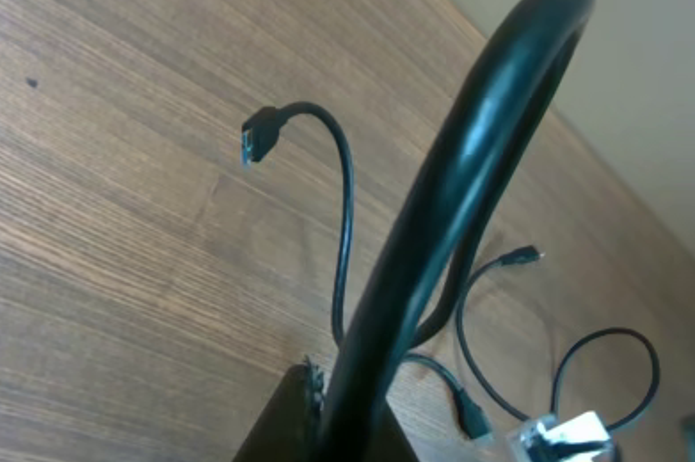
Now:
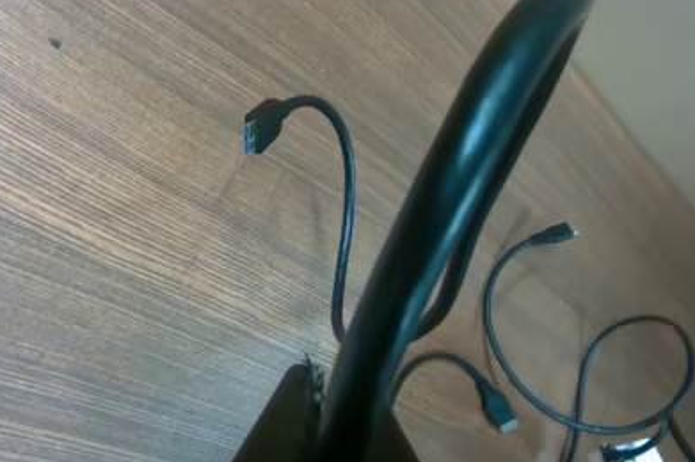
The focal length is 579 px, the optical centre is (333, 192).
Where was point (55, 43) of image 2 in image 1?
[32, 83]
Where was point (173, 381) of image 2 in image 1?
[152, 402]
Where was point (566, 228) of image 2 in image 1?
[532, 250]
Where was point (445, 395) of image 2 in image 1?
[421, 408]
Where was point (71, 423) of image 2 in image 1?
[53, 446]
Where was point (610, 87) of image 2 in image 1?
[570, 108]
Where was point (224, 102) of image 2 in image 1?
[195, 132]
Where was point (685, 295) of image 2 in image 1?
[656, 305]
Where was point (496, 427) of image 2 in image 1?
[472, 439]
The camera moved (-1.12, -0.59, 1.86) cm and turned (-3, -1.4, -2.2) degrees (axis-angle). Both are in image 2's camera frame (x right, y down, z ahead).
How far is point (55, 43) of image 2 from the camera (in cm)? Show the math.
In image 1: (32, 83)
Lens distortion: small
With the camera's turn undone = (32, 83) rotated by (3, 1.4, 2.2) degrees = (51, 42)
Disparity in x = 51 - 55 = -4 px, too small to triangulate
Estimated depth ≈ 29.3 cm
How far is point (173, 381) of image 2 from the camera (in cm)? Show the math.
In image 1: (152, 402)
Lens distortion: small
With the camera's turn undone = (152, 402) rotated by (3, 1.4, 2.2) degrees = (163, 360)
Disparity in y = 360 - 381 = -21 px
Pixels from centre = 360 - 192 = 168 px
Depth = (focal length × move down - pixels from centre × move ahead) / disparity = (579 × (-0.59) - 168 × 1.86) / (-21) = (-341.61 - 312.48) / (-21) = -654.09 / (-21) = 31.1 cm
